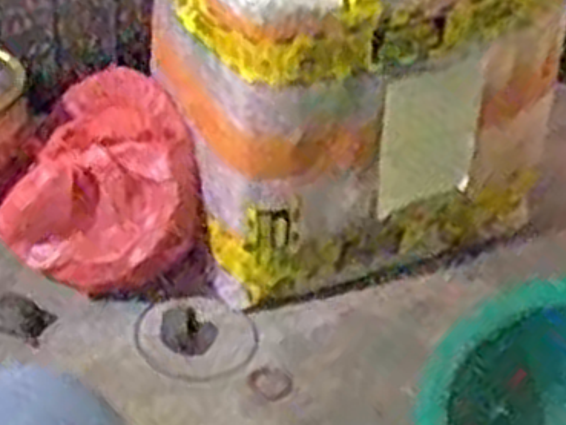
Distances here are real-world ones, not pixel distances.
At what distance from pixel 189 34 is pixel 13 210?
0.25 metres

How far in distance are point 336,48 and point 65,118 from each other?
1.033 ft

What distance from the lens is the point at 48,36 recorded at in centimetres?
121.4

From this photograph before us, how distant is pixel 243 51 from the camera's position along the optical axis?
97.9 centimetres

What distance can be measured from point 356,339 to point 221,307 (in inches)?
4.94

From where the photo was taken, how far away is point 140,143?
3.596ft

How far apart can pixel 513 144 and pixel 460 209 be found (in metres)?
0.07

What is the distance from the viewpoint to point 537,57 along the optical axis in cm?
110.6

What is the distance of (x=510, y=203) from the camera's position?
3.942ft

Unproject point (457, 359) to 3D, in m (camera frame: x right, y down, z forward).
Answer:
(0.139, 0.119, 1.027)

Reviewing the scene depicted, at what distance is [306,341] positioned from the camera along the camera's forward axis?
1.13 meters

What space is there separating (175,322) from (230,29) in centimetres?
29.2

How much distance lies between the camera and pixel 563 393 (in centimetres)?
103.6

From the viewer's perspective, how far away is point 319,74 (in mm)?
977

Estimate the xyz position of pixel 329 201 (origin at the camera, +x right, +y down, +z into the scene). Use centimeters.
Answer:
(3.9, -1.0, 108.3)

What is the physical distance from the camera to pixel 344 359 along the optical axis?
1.11 meters

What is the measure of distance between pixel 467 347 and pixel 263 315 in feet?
0.68

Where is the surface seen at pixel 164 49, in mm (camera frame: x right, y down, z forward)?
(-110, -152, 1122)
